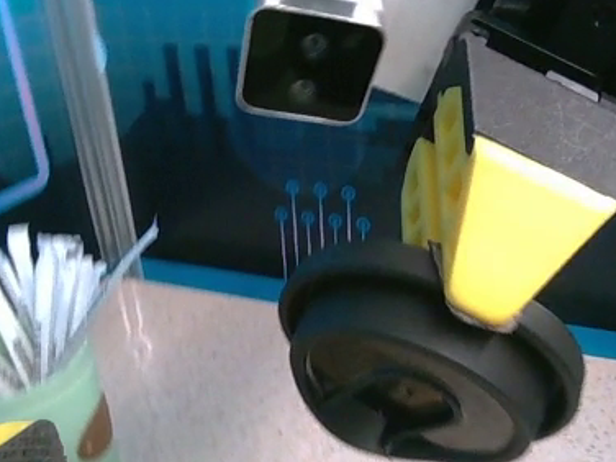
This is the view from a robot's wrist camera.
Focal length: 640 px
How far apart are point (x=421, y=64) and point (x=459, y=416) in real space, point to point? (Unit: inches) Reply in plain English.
Measured in 3D, the distance from point (x=421, y=64) to point (x=459, y=416) is 4.5 inches.
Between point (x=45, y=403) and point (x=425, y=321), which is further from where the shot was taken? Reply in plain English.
Ranking point (x=425, y=321) and point (x=45, y=403) by depth, the farther comes out as point (x=45, y=403).
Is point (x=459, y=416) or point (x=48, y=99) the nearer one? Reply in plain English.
Weighing point (x=459, y=416) against point (x=48, y=99) for camera distance, the nearer is point (x=459, y=416).
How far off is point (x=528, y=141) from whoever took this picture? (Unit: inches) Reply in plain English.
Looking through the camera, point (x=528, y=141) is about 5.6 inches away.
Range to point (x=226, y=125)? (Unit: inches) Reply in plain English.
The range from the camera to point (x=226, y=125) is 31.5 inches.
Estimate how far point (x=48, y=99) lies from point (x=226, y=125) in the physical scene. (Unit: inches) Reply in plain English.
The actual distance between point (x=226, y=125) and point (x=48, y=99) is close to 8.7 inches.
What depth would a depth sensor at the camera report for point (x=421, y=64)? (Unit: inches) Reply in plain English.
The camera sees point (x=421, y=64) at a depth of 8.4 inches.
